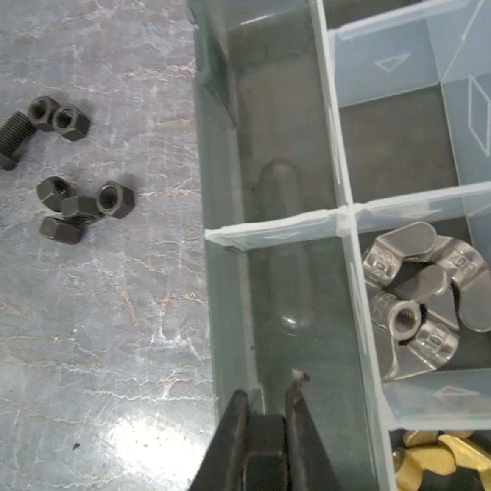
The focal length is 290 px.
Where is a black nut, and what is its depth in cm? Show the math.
Pixel: (116, 197)
Edges: (98, 193), (133, 208)
Apparent size = sqrt((133 - 98)**2 + (208 - 193)**2) = 38 px
Real size ~ 2.6 cm
Depth = focal length * real size / apparent size = 290 * 2.6 / 38 = 19.8 cm
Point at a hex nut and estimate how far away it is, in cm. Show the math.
Pixel: (43, 107)
Edges: (37, 129), (46, 96)
Apparent size = sqrt((46 - 37)**2 + (129 - 96)**2) = 34 px
Real size ~ 2.4 cm
Depth = focal length * real size / apparent size = 290 * 2.4 / 34 = 20.5 cm
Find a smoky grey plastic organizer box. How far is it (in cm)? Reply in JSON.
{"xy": [456, 47], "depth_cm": 13.5}
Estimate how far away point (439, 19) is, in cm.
12.0
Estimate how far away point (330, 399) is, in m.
0.155
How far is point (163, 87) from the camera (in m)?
0.206
